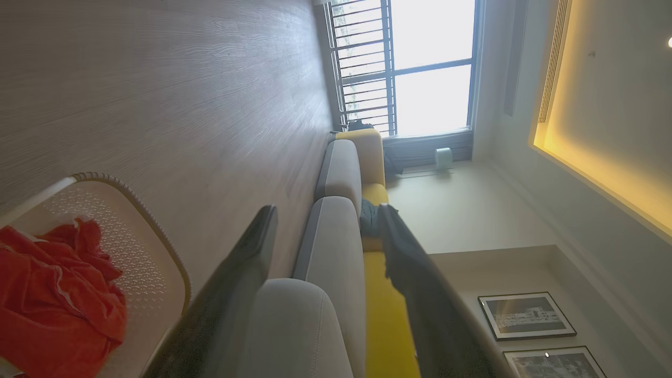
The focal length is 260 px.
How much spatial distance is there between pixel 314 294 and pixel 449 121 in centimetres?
358.4

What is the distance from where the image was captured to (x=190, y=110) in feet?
2.40

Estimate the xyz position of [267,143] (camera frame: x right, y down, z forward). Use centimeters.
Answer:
(-32.8, -18.4, 126.7)

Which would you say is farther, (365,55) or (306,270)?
(365,55)

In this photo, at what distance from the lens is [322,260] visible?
1.38m

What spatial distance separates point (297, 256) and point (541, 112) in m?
2.82

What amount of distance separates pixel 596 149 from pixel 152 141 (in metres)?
3.05

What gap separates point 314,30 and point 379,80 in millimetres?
1109

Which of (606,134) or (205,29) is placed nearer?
(205,29)

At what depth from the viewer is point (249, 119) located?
1095 mm

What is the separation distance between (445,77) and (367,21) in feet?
4.13

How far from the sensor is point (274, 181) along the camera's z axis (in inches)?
51.18

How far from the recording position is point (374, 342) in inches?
58.97

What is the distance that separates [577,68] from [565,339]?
7.450 feet

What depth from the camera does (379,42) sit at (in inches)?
130.23

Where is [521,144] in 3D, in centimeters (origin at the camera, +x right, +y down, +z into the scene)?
(215.0, -42.1, 292.0)

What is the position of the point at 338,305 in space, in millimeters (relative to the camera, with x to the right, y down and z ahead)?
(17, 547, 1126)

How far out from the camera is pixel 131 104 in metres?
0.55

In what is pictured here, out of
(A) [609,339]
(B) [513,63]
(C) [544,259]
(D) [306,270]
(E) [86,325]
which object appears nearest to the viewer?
(E) [86,325]

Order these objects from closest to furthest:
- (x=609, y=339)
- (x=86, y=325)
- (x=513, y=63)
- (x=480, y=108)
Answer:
(x=86, y=325)
(x=609, y=339)
(x=513, y=63)
(x=480, y=108)

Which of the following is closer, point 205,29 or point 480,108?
point 205,29

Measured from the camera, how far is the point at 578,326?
1814 millimetres

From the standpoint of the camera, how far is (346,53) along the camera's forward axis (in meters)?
3.41
